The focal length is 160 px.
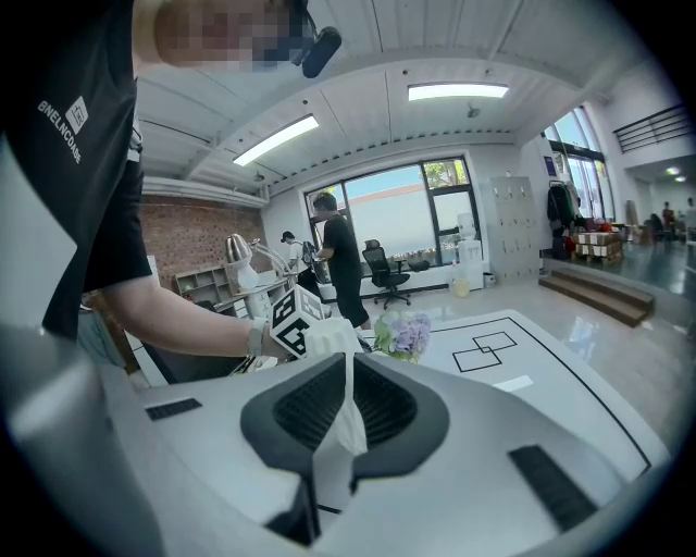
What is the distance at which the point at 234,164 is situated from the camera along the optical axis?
201.9 cm

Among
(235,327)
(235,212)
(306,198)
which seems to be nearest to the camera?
(235,327)

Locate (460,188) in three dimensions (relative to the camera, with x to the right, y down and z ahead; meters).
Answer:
(2.196, -1.718, 2.668)

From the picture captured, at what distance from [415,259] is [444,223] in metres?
0.925

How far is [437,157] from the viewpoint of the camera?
258.4cm

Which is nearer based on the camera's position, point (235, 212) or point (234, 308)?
point (234, 308)

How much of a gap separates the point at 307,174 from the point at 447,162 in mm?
2874

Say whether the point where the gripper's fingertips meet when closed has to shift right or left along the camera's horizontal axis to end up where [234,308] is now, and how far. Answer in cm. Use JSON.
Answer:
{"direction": "left", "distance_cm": 171.0}

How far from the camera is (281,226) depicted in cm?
348.4

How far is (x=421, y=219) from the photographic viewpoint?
3.010 meters

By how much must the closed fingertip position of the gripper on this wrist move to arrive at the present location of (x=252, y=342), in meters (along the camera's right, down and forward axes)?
(-0.148, 0.054, 0.122)

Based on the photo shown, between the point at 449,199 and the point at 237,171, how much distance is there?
3976mm

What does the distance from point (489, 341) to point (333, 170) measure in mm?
3447

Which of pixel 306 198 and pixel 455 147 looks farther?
pixel 306 198

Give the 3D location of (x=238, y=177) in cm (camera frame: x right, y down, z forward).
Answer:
(-207.2, -181.2, 243.6)

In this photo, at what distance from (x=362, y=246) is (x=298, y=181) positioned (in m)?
1.941

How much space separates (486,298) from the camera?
201.5 cm

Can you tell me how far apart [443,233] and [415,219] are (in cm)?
61.4

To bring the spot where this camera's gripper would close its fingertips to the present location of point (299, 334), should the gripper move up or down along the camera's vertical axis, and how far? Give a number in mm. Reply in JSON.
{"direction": "down", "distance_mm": 27}

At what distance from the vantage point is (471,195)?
2.613 meters

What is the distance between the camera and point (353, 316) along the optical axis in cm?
131.3

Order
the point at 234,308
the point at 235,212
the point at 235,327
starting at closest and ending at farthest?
1. the point at 235,327
2. the point at 234,308
3. the point at 235,212

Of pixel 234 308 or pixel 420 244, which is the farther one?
pixel 420 244

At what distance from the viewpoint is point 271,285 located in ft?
9.354

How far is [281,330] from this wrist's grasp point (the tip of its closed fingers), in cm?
13.2

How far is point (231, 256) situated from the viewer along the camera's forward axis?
0.312 m

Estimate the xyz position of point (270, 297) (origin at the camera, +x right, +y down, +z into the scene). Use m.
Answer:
(-1.550, 0.437, 2.979)
